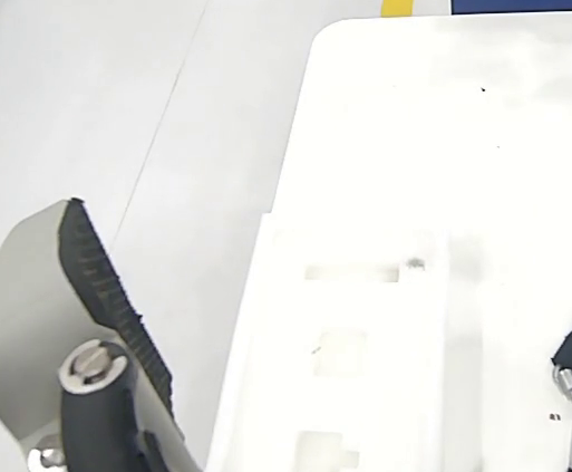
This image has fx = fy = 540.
**Question:** Tell me the distance from the viewpoint to the spot at pixel (58, 128). A rough figure will do. Tell me briefly.
**Answer:** 1747 millimetres.

**Question:** The spot at pixel (271, 374) is it farther from camera than the spot at pixel (231, 1)? (yes/no)
**Answer:** No

**Question:** Along the viewing direction, how far away is the spot at pixel (299, 333)? A rough figure will do. Answer in a sentence.
**Answer:** I'd say 519 millimetres.

**Question:** Measure the spot at pixel (299, 333) to the spot at pixel (463, 56), straight line. A rough figure will do. Answer in a sentence.
**Answer:** My estimate is 420 millimetres.

**Question:** the spot at pixel (469, 304) or the spot at pixel (174, 300) nearer to camera
Answer in a sentence.
**Answer:** It's the spot at pixel (469, 304).

**Question:** distance between the spot at pixel (271, 374) and the spot at pixel (174, 300)? A rough figure will do. Tell me briefly.
**Answer:** About 866 millimetres apart.

